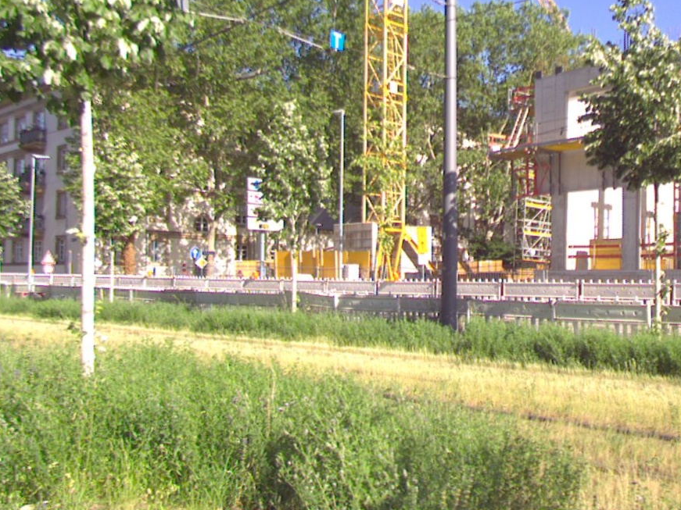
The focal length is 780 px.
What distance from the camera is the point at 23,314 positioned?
28740 mm

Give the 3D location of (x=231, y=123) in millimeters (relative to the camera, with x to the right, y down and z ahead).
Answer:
(-6684, -8095, 50489)

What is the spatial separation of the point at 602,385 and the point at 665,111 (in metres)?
4.87

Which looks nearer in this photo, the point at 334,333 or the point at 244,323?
the point at 334,333

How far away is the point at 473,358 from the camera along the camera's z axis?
13375 millimetres

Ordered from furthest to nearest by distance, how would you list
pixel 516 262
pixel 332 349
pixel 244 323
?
pixel 516 262
pixel 244 323
pixel 332 349

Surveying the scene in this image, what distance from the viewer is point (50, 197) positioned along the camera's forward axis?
59.9 metres

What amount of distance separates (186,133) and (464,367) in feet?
151

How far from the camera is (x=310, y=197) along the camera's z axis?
20.7 m

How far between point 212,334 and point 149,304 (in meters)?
8.39

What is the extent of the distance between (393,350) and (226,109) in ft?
126

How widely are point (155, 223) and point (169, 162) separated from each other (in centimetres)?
1000

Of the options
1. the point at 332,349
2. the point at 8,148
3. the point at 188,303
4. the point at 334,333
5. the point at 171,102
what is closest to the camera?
the point at 332,349

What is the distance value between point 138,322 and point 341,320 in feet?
27.0

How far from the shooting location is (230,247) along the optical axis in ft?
211

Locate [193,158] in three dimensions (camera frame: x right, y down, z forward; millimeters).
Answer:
(-11088, -7231, 62434)

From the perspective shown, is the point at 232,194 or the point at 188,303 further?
the point at 232,194

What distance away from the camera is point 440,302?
1752cm

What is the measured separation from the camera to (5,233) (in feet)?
116

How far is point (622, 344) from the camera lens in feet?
39.3

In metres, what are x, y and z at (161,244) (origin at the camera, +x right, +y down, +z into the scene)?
(-13.08, -0.77, 60.66)

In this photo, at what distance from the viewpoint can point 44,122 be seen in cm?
6121

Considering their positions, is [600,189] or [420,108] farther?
[420,108]
